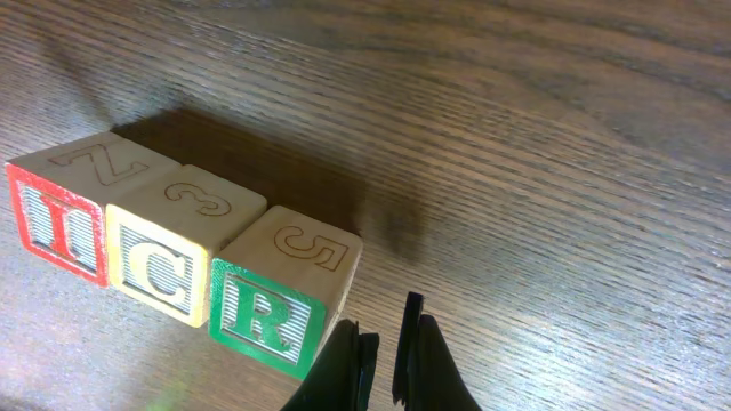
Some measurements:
[INFO] the point at (x=713, y=29) depth: 0.068 metres
[INFO] the point at (x=452, y=63) z-depth: 0.083 metres
[INFO] the point at (x=493, y=392) depth estimate: 0.121 metres
